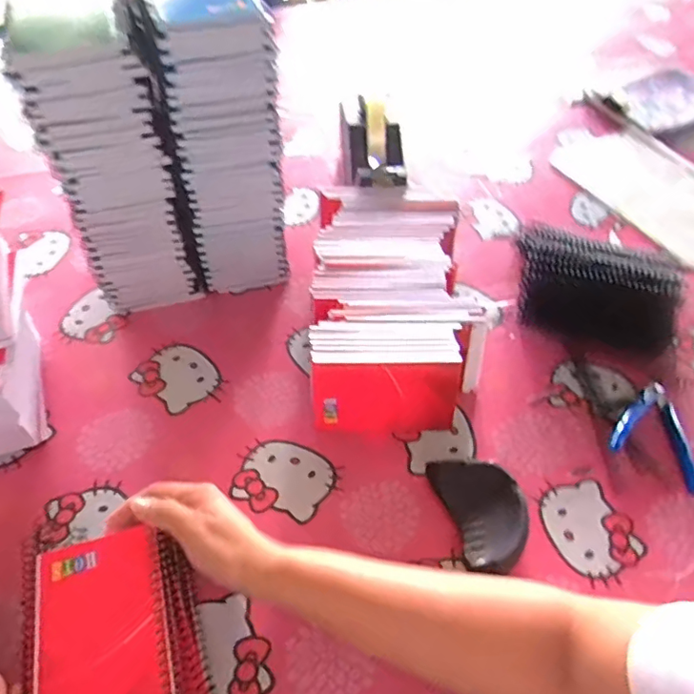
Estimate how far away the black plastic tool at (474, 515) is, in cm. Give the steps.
Edges: (459, 459), (508, 574)
Real size across the line of sight ≈ 10.7 cm
Size in the image = sqrt((508 - 459)^2 + (574 - 459)^2) = 125 px
Focal length ≈ 530 px
Depth = focal length * real size / size in the image = 530 * 10.7 / 125 = 45.4 cm
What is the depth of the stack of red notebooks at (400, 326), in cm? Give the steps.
Edges: (400, 188), (400, 435)
Real size across the line of sight ≈ 26.0 cm
Size in the image = 435 - 188 = 247 px
Depth = focal length * real size / size in the image = 530 * 26.0 / 247 = 55.8 cm
